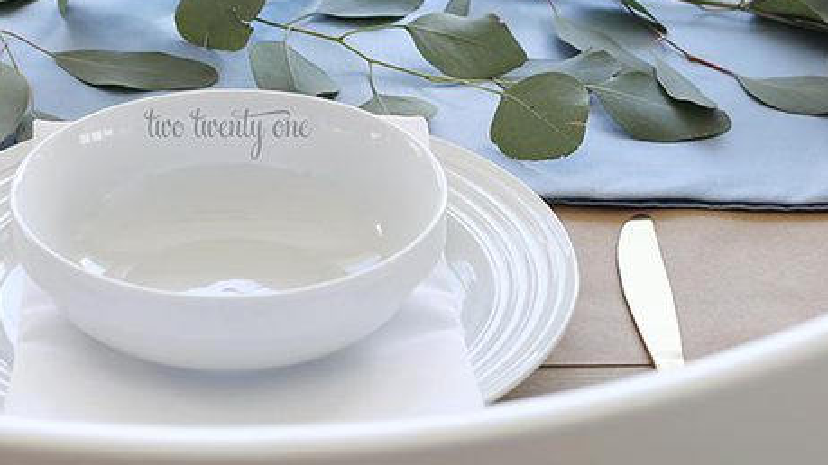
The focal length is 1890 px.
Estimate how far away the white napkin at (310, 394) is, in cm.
69.0
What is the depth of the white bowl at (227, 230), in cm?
75.8
